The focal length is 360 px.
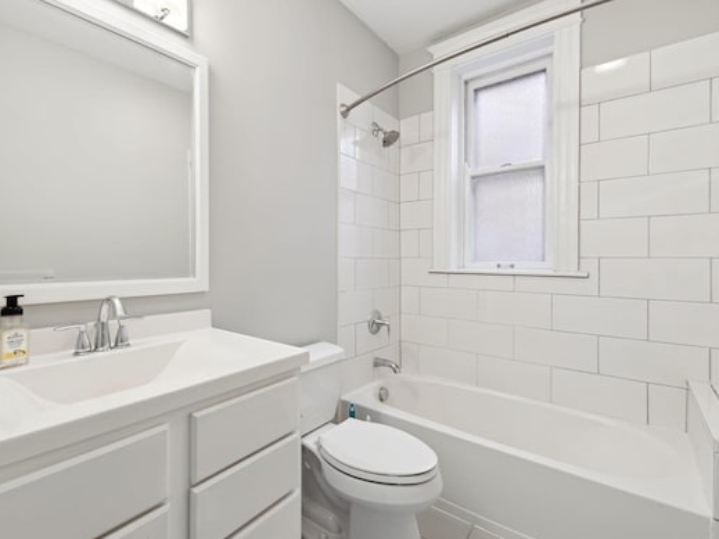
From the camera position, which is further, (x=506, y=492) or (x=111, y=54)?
(x=506, y=492)

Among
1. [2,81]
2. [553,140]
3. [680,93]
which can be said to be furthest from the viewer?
[553,140]

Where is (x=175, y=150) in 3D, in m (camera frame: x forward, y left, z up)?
(1.16, 0.63, 0.40)

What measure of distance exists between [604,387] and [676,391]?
0.25m

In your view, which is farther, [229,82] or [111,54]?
[229,82]

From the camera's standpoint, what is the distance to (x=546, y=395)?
76.0 inches

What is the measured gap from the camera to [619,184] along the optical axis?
1725mm

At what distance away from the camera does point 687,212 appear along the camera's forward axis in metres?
1.60

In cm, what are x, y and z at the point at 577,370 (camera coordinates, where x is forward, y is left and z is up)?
(185, -105, -49)

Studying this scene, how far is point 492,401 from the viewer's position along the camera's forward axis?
202cm

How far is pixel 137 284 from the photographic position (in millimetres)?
1051

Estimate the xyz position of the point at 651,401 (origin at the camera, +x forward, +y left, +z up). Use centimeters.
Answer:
(169, -127, -57)

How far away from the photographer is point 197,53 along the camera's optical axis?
1.20 metres

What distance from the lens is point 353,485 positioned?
120 cm

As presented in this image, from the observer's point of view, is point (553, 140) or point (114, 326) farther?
point (553, 140)

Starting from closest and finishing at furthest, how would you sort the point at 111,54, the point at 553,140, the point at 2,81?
the point at 2,81, the point at 111,54, the point at 553,140

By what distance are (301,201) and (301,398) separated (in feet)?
2.81

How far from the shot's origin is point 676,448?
60.0 inches

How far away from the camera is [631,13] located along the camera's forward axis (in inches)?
66.4

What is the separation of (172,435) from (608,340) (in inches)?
73.7

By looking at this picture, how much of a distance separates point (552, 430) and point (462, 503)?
63 cm

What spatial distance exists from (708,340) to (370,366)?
1.49m

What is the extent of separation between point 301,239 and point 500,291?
3.76ft
